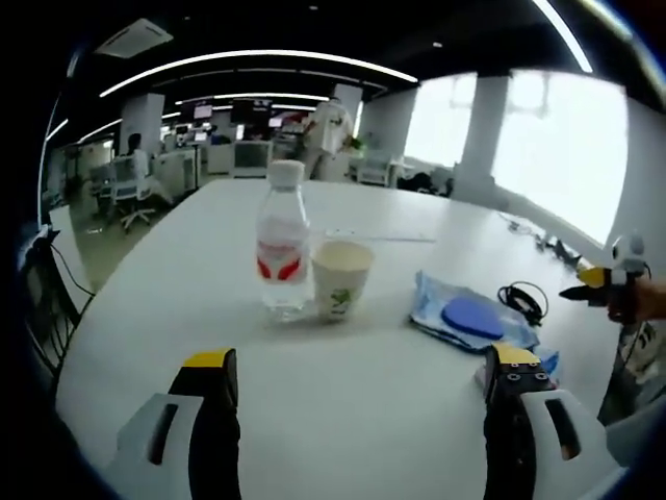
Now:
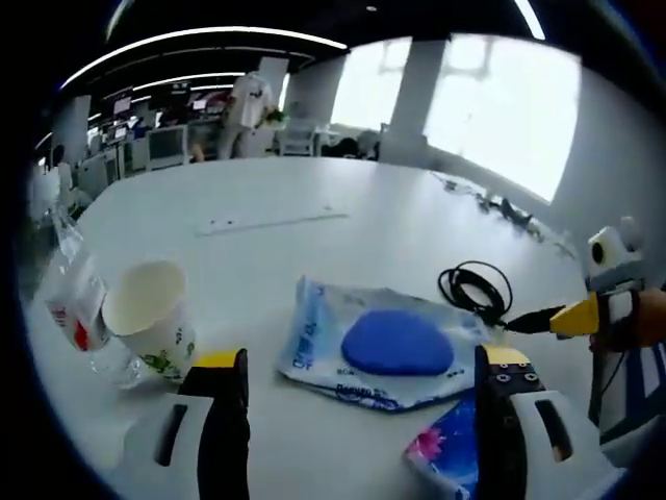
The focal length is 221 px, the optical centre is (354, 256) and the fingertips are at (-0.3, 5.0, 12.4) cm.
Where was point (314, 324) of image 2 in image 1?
[427, 297]
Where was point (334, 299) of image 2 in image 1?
[436, 287]
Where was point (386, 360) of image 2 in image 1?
[466, 324]
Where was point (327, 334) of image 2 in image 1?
[433, 304]
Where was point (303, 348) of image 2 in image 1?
[422, 308]
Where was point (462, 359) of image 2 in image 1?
[510, 335]
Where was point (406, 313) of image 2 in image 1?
[478, 303]
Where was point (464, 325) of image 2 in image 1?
[513, 318]
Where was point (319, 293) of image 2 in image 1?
[428, 282]
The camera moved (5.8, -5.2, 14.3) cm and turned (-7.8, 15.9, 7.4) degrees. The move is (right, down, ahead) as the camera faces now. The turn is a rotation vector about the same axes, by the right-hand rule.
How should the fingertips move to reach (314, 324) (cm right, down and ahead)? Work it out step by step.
In image 1: (427, 297)
Lens distortion: small
With the camera's turn undone = (427, 297) rotated by (7.8, -15.9, -7.4) degrees = (365, 260)
Parallax in y = 260 - 324 = -64 px
Pixels from centre = 260 - 256 = 4 px
Depth = (focal length * move down - pixels from centre * move ahead) / parallax = (221 * (-5.2) - 4 * 14.3) / (-64) = (-1149.2 - 57.2) / (-64) = -1206.4 / (-64) = 18.9 cm
Right of the camera: about -3.5 cm
Down from the camera: about 6.1 cm
Offset = (right, down, depth) - fingertips = (-3.5, 6.1, 18.9) - (-0.3, 5.0, 12.4) = (-3.2, 1.1, 6.5) cm
Would closing now pinch that exact spot? no
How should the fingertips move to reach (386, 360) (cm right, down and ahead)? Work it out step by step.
In image 1: (466, 324)
Lens distortion: significant, but it mostly cancels in the depth
With the camera's turn undone = (466, 324) rotated by (7.8, -15.9, -7.4) degrees = (400, 278)
Parallax in y = 278 - 360 = -82 px
Pixels from centre = 278 - 256 = 22 px
Depth = (focal length * move down - pixels from centre * move ahead) / parallax = (221 * (-5.2) - 22 * 14.3) / (-82) = (-1149.2 - 314.6) / (-82) = -1463.8 / (-82) = 17.9 cm
Right of the camera: about 2.9 cm
Down from the camera: about 9.3 cm
Offset = (right, down, depth) - fingertips = (2.9, 9.3, 17.9) - (-0.3, 5.0, 12.4) = (3.2, 4.3, 5.5) cm
Would closing now pinch that exact spot? no
